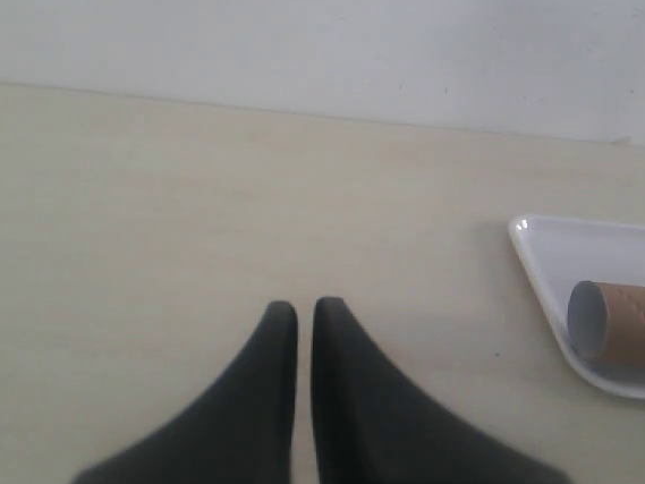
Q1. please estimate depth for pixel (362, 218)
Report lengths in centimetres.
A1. 49.7 centimetres

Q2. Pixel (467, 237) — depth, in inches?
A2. 19.2 inches

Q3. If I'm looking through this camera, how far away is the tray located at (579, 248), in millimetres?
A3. 485 millimetres

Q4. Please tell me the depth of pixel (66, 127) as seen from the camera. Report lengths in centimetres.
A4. 58.6 centimetres

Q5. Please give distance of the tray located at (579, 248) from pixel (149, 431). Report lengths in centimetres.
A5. 37.3 centimetres

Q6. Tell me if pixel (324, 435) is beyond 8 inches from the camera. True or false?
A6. false

